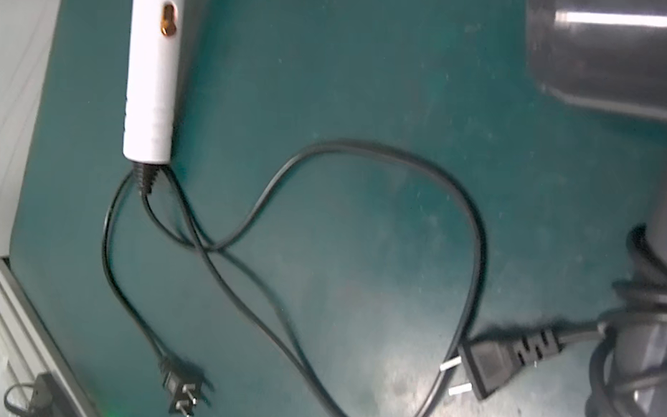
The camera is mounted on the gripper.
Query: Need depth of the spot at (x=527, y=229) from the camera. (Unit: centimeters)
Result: About 22.1 cm
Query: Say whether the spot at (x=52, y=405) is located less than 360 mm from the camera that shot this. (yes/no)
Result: No
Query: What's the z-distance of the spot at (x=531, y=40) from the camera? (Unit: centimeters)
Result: About 16.5 cm
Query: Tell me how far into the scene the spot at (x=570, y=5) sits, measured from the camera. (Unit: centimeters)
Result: About 15.0 cm
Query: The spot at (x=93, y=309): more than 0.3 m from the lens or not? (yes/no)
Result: Yes
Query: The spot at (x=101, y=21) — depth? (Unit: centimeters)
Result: About 53.8 cm
